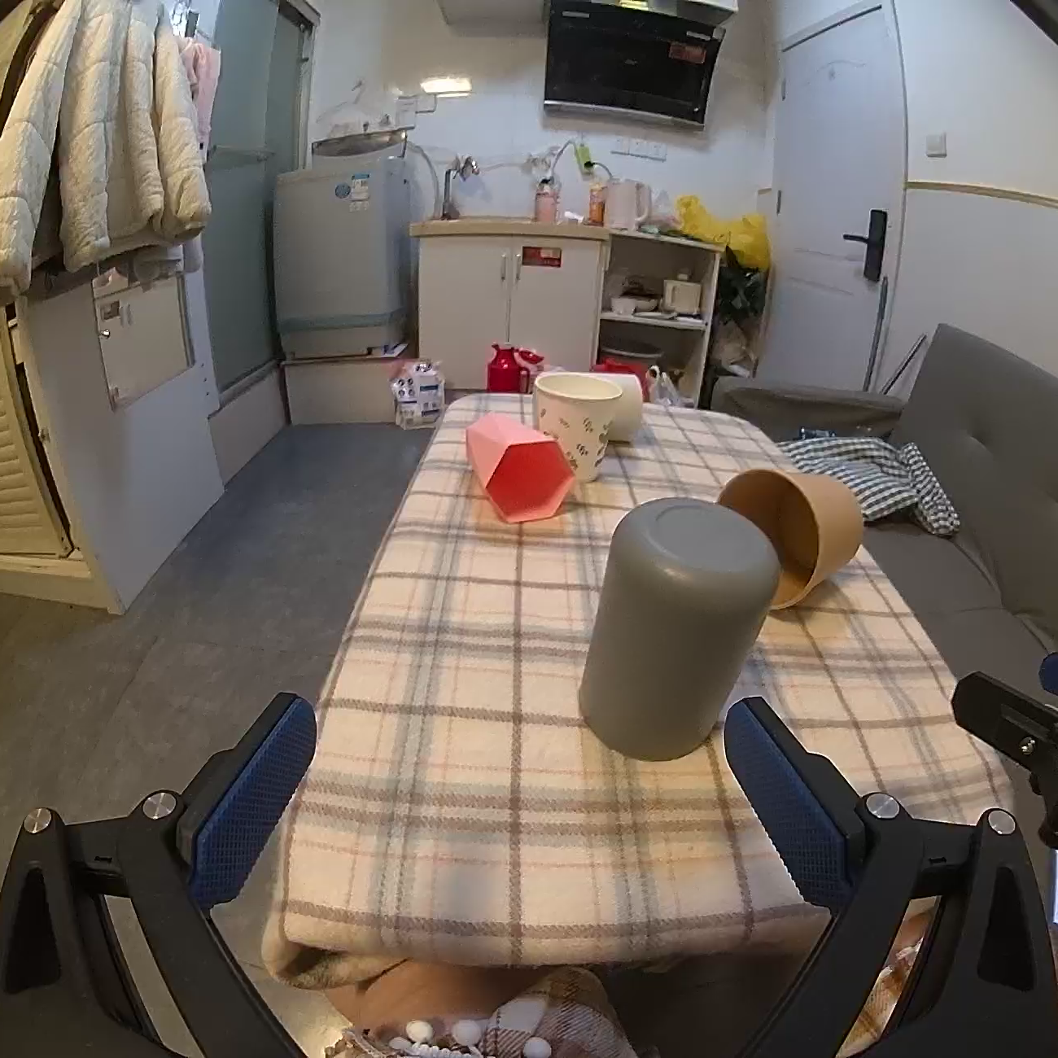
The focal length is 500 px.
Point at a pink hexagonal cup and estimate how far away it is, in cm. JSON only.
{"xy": [521, 468], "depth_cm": 34.6}
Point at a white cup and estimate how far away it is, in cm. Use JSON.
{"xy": [575, 405], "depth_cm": 37.6}
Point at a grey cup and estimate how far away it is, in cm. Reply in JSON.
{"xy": [692, 574], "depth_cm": 16.3}
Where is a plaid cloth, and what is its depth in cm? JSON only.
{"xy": [462, 820], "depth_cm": 18.3}
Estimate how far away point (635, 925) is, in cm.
14.6
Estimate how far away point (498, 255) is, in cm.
163.4
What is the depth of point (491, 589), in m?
0.303
